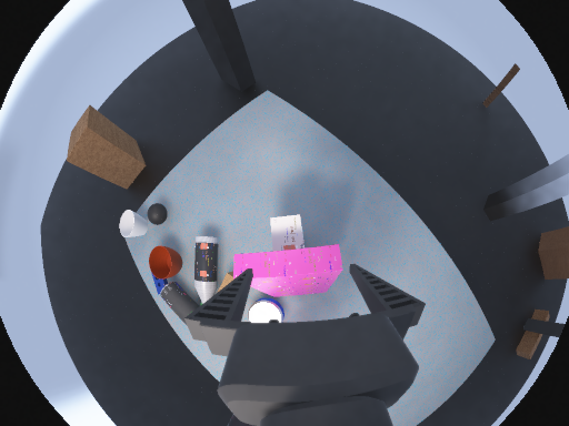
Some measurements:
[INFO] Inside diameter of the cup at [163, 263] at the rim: 88 millimeters
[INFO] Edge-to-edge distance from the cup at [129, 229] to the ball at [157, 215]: 39 millimeters
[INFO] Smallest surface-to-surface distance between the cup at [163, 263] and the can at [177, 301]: 12 millimeters
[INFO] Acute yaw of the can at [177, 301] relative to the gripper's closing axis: 38 degrees
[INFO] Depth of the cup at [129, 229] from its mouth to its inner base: 73 millimeters
